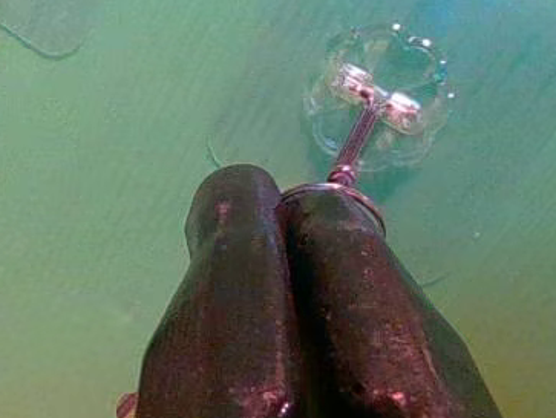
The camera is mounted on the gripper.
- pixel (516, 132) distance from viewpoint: 4.6 inches
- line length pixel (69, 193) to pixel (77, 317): 1.2 inches
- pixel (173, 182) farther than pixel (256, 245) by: 2.7 inches
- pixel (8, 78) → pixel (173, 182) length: 2.1 inches
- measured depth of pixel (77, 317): 6.0 inches
